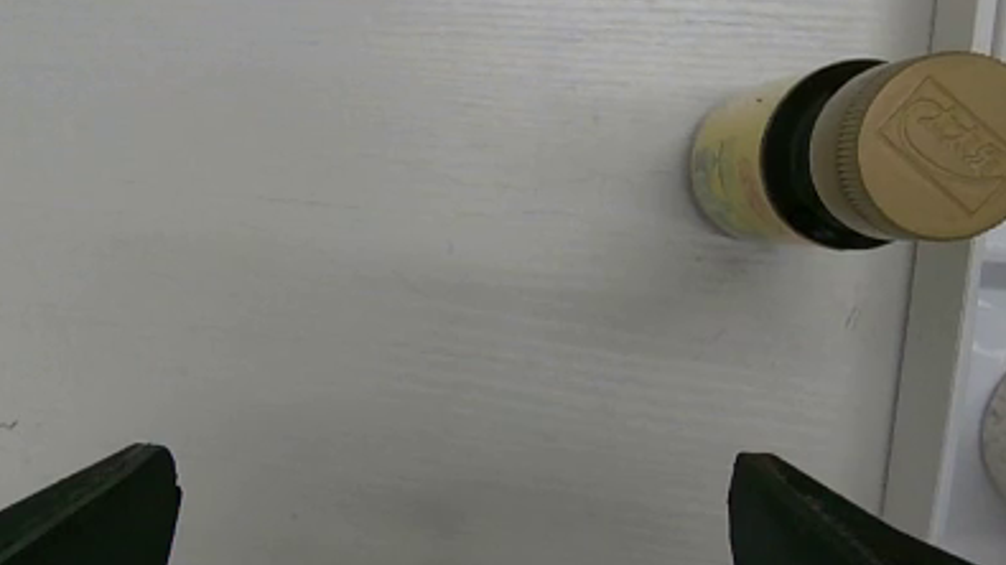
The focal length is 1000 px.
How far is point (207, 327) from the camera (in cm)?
31.6
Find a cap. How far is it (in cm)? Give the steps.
Location: (928, 146)
Endpoints: (929, 57), (929, 237)
Span in the image = 237 − 57 = 180 px
Physical span ≈ 2.6 cm
Depth = focal length × physical span / span in the image = 1000 × 2.6 / 180 = 14.4 cm
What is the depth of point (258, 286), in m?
0.312
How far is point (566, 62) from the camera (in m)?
0.292
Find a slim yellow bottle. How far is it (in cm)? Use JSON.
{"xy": [862, 153], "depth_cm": 14.7}
